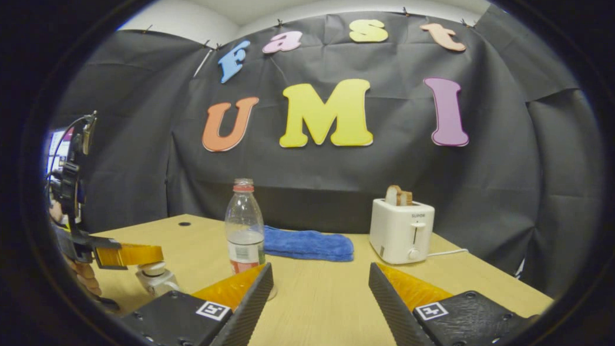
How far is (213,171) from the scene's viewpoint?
847mm

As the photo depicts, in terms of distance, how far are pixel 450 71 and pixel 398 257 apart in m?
0.789

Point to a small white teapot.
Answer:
(158, 285)

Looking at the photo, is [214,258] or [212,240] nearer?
[214,258]

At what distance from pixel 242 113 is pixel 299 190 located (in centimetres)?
52.6

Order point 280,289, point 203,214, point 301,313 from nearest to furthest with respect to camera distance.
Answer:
point 301,313, point 280,289, point 203,214

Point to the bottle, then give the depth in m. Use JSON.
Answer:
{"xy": [245, 226], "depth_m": 0.252}

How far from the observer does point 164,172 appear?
97.0 centimetres

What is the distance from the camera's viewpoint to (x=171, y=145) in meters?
1.005

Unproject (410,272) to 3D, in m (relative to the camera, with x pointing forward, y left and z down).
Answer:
(0.320, -0.227, 0.253)

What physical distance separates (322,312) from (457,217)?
572 mm

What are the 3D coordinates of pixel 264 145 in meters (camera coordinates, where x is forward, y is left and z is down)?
(0.770, 0.180, -0.132)

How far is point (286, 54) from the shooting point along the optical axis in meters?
0.808

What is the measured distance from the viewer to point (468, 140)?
0.449 m

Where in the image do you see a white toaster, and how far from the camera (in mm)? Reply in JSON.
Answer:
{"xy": [401, 231], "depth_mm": 366}

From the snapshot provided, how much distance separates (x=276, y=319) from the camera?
0.195 meters

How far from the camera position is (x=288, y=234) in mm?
577

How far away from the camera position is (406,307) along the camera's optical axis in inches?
2.46

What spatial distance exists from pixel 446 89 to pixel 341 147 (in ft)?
1.563

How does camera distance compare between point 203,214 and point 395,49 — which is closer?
point 395,49
